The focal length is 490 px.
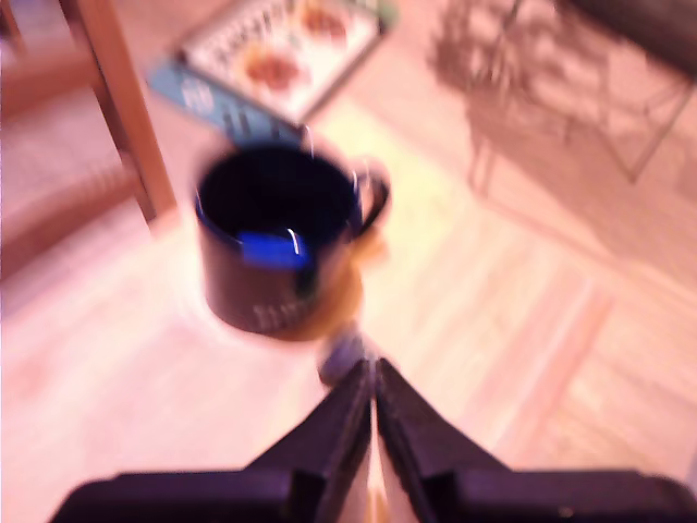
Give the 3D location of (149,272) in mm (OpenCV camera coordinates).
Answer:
(-125, 4, 304)

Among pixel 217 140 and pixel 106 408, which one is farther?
pixel 217 140

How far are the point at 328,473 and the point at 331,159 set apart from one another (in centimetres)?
20.3

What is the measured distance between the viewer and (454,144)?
1.41 meters

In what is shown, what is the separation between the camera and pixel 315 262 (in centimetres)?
23.2

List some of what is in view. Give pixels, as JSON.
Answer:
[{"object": "bright blue capsule", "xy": [271, 248]}]

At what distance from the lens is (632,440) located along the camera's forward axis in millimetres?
318

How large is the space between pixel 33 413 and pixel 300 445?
234 mm

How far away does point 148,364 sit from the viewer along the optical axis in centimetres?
27.8

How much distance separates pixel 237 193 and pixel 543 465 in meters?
0.24

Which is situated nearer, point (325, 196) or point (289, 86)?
point (325, 196)

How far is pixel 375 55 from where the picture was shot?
152.6 centimetres

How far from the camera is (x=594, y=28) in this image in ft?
6.14

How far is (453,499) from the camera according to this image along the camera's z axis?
5.4 cm

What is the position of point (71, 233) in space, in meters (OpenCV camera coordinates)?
(-0.262, -0.030, 0.462)

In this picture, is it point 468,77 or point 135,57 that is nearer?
point 135,57

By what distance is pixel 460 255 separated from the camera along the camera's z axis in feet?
1.18

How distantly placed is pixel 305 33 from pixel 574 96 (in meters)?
0.90
